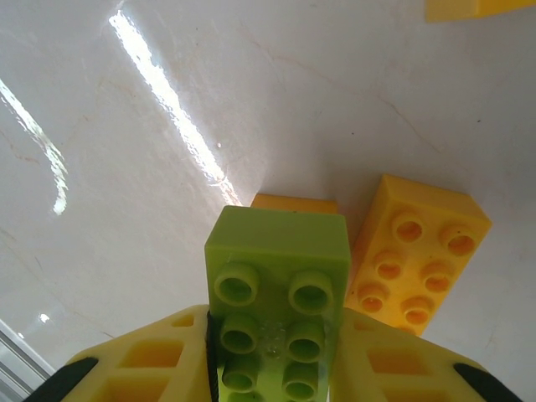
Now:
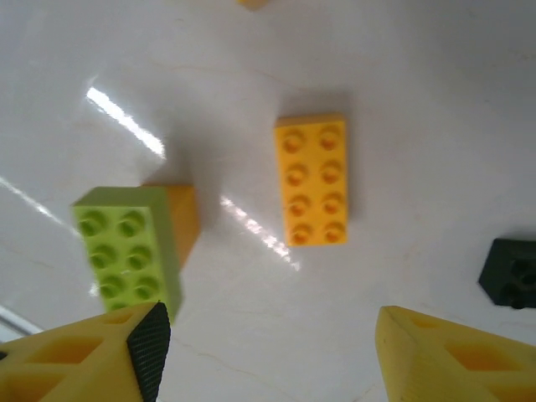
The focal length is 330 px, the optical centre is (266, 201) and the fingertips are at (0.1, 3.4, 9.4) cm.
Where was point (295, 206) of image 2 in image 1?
[371, 298]
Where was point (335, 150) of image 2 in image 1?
[464, 257]
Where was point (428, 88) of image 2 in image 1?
out of view
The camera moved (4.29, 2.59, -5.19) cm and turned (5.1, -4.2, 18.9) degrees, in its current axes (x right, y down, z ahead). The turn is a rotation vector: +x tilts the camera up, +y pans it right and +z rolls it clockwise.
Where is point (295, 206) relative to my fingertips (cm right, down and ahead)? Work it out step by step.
In image 1: (371, 298)
Lens distortion: small
Corrected for the turn = (371, 298) rotated by (-5.1, 4.2, -18.9) degrees = (434, 288)
Disparity in x = 434 - 295 = 139 px
Pixels from centre = 434 - 266 = 168 px
Depth = (focal length × move right - pixels from centre × move ahead) / disparity = (330 × 4.29 - 168 × (-5.19)) / 139 = (1415.7 - (-871.92)) / 139 = 2287.62 / 139 = 16.5 cm
Right of the camera = (x - centre x) × depth / focal length = (295 - 266) × 16.5 / 330 = 1.4 cm
Down from the camera = (y - centre y) × depth / focal length = (206 - 201) × 16.5 / 330 = 0.2 cm
From the fingertips = (right, down, depth) - fingertips = (1.4, 0.2, 16.5) - (0.1, 3.4, 9.4) = (1.3, -3.2, 7.1) cm
Between the fingers? no
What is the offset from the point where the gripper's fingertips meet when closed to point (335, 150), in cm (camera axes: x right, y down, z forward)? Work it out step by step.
In image 1: (464, 257)
Lens distortion: small
Corrected for the turn = (464, 257) rotated by (-5.1, 4.2, -18.9) degrees = (514, 215)
Disparity in x = 514 - 335 = 179 px
Pixels from centre = 514 - 266 = 248 px
Depth = (focal length × move right - pixels from centre × move ahead) / disparity = (330 × 4.29 - 248 × (-5.19)) / 179 = (1415.7 - (-1287.12)) / 179 = 2702.82 / 179 = 15.1 cm
Right of the camera = (x - centre x) × depth / focal length = (335 - 266) × 15.1 / 330 = 3.2 cm
Down from the camera = (y - centre y) × depth / focal length = (150 - 201) × 15.1 / 330 = -2.3 cm
From the fingertips = (right, down, depth) - fingertips = (3.2, -2.3, 15.1) - (0.1, 3.4, 9.4) = (3.1, -5.7, 5.7) cm
Between the fingers? no
